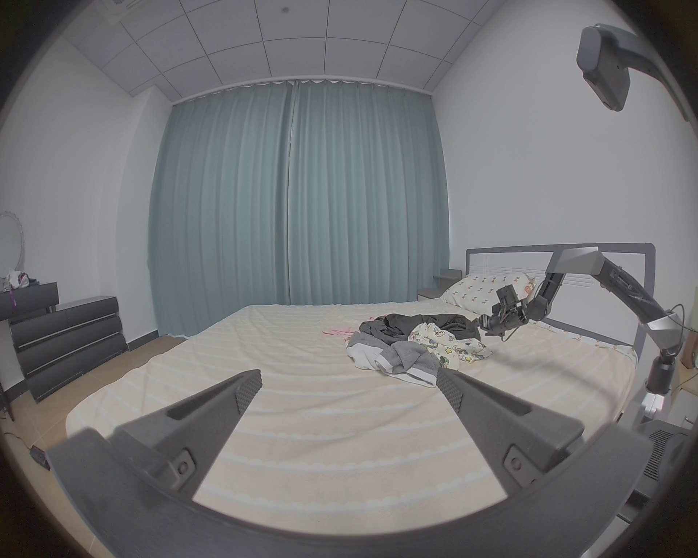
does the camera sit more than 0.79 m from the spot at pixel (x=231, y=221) yes
